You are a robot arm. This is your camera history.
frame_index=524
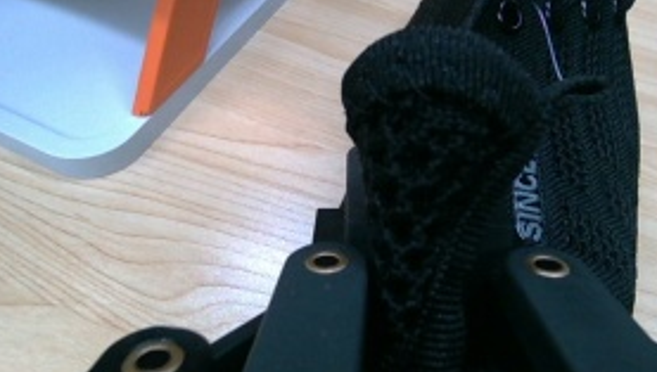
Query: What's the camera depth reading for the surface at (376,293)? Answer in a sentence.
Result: The surface at (376,293) appears at a camera distance of 3.2 inches.
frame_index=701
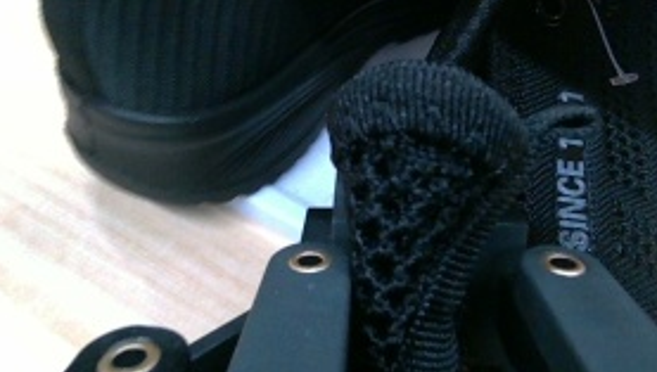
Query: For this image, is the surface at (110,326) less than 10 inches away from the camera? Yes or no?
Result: yes
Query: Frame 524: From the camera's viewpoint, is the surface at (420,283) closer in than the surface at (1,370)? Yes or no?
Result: yes
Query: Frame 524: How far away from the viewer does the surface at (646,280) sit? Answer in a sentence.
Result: The camera's distance to the surface at (646,280) comes out to 7.4 inches.
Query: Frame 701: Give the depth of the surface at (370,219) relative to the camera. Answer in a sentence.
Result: The depth at the surface at (370,219) is 3.1 inches.
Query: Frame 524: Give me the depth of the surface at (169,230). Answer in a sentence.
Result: The z-distance from the camera to the surface at (169,230) is 7.4 inches.
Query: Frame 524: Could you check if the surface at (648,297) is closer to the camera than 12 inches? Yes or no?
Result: yes
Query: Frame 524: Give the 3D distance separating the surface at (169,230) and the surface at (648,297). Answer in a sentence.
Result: Measured point to point, the surface at (169,230) and the surface at (648,297) are 7.0 inches apart.
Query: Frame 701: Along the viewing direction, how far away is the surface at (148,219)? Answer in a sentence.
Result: The camera's distance to the surface at (148,219) comes out to 7.9 inches.
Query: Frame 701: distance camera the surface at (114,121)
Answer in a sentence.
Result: The surface at (114,121) sits 6.2 inches from the camera.
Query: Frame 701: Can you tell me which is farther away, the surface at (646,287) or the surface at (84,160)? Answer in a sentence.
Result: Ranking the surface at (646,287) and the surface at (84,160) by depth, the farther comes out as the surface at (84,160).
